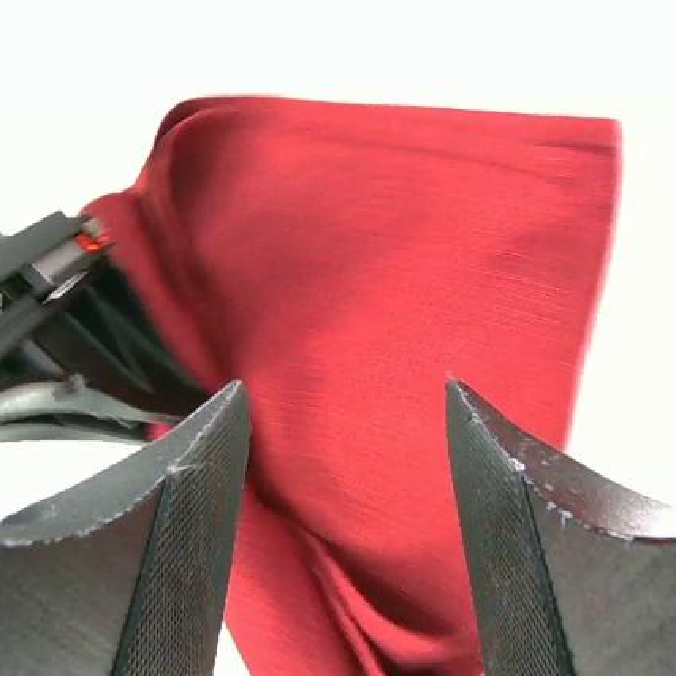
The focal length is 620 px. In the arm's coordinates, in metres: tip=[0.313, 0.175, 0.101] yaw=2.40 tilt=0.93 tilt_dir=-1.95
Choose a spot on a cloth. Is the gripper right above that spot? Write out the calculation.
Cloth: at (341, 257)
Spot straight below the gripper: (455, 364)
Gap right in the image ≈ -0.047 m
Gap up in the image ≈ 0.042 m
Image right, in the arm's axes = (cos(yaw), sin(yaw)) = (cos(2.40), sin(2.40)) = (-0.737, 0.675)
Image up, in the arm's axes = (-sin(yaw), cos(yaw)) = (-0.675, -0.737)
Move = gap right × image right + gap up × image up = -0.047 × (-0.737, 0.675) + 0.042 × (-0.675, -0.737) = (0.006, -0.063) m
New position = tip + move = (0.313, 0.175) + (0.006, -0.063) = (0.319, 0.112) m
Distance to move = √(0.006² + (-0.063)²) = 0.063 m
Lined up (within 0.02 m)? 0.063 ≥ 0.02, so no
